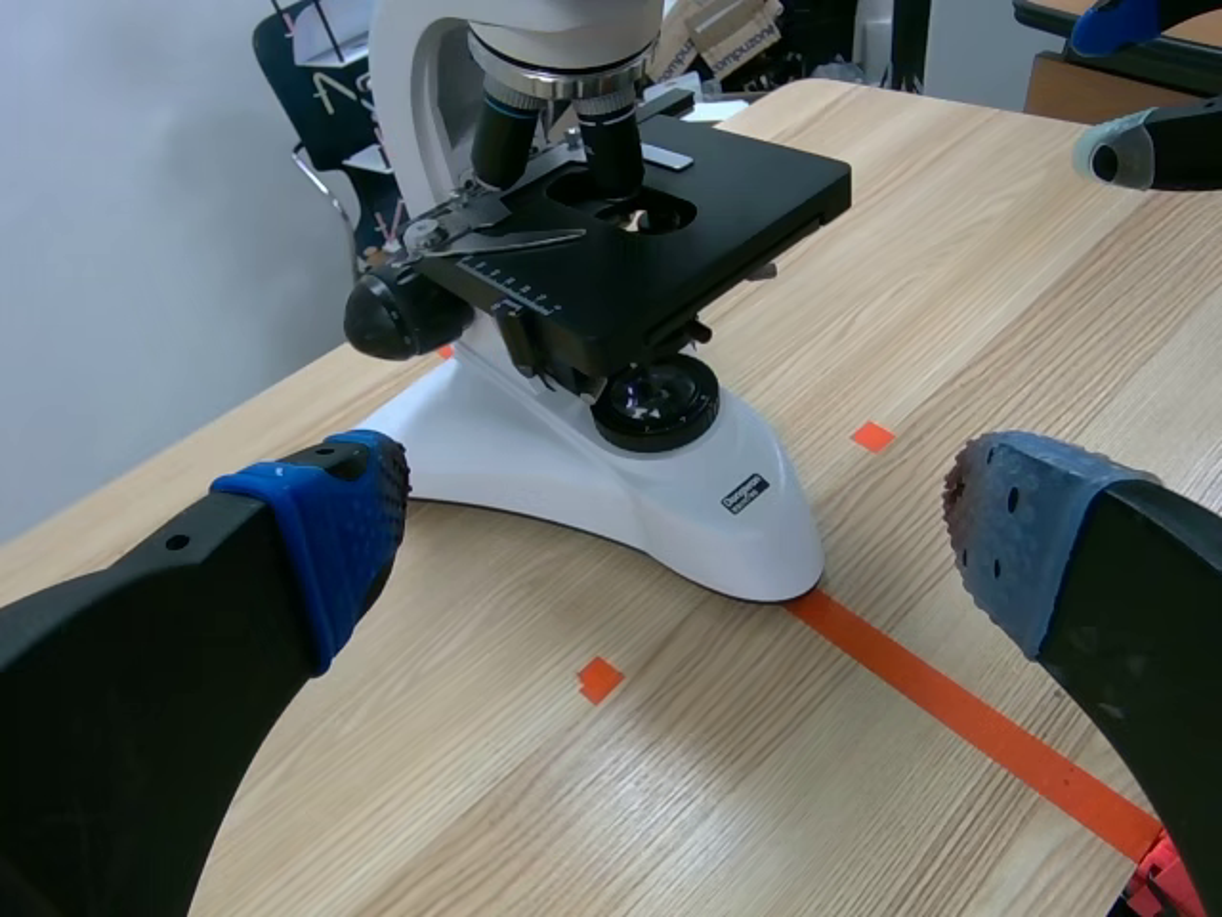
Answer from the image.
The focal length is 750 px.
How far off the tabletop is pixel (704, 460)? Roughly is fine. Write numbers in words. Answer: seven centimetres
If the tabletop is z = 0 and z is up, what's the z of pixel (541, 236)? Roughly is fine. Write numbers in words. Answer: nineteen centimetres
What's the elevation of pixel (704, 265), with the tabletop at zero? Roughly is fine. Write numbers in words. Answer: eighteen centimetres
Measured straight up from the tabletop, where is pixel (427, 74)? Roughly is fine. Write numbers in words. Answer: twenty-four centimetres
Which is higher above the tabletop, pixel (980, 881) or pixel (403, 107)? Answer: pixel (403, 107)
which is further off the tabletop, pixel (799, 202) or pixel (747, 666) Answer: pixel (799, 202)
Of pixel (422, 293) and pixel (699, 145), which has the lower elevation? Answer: pixel (422, 293)
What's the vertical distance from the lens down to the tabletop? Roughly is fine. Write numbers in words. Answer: thirty-three centimetres
